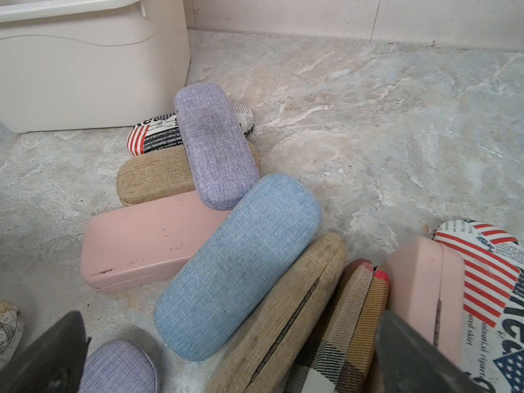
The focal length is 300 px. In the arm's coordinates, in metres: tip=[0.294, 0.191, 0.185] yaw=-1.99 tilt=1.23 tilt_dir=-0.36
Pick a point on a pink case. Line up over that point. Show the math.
Pink case: at (423, 266)
Going straight down, the gripper lands at: (257, 388)
Gap right in the picture: about 0.113 m
Gap up in the picture: about 0.058 m
Picture right, in the arm's axes = (cos(yaw), sin(yaw)) = (cos(-1.99), sin(-1.99)) = (-0.407, -0.913)
Picture up, in the arm's axes = (-sin(yaw), cos(yaw)) = (0.913, -0.407)
Move = gap right * picture right + gap up * picture up = 0.113 * (-0.407, -0.913) + 0.058 * (0.913, -0.407) = (0.007, -0.127) m
Goal = tip + move = (0.294, 0.191) + (0.007, -0.127) = (0.301, 0.064) m
Distance to move = sqrt(0.007^2 + (-0.127)^2) = 0.127 m
Lined up before the move (within 0.02 m)? 0.127 >= 0.02, so no
